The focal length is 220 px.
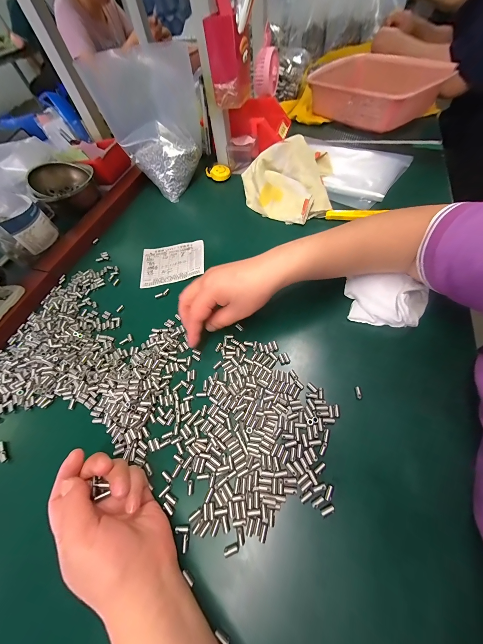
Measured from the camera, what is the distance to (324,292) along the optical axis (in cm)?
32.8

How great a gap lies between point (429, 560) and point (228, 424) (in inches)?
7.69

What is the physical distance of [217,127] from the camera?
0.45m

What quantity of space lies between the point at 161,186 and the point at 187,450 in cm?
50.6

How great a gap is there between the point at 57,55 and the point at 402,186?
740 mm

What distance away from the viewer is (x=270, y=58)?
47.6 cm

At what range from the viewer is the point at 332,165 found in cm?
44.6

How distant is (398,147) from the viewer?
1.640 ft

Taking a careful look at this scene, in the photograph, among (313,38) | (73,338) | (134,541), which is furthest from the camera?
(313,38)

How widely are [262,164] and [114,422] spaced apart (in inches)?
18.48

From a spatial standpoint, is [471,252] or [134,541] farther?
[471,252]

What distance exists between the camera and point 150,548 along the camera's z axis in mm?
177

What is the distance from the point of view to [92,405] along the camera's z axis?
10.79 inches

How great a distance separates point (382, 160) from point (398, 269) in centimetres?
30.4

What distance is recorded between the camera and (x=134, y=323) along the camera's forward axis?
0.33 m

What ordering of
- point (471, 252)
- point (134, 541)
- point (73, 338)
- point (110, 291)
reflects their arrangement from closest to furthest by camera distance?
point (134, 541), point (471, 252), point (73, 338), point (110, 291)

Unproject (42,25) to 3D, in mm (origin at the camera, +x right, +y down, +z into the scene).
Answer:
(-357, -532, 402)

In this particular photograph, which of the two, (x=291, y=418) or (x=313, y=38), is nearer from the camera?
(x=291, y=418)

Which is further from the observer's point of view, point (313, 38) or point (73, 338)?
point (313, 38)

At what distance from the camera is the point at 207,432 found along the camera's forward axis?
0.24m

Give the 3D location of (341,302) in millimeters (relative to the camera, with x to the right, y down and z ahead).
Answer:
(140, -28, 315)

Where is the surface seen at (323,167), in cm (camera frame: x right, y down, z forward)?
(16.1, -30.2, 43.9)

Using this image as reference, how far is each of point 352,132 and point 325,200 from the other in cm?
29.9
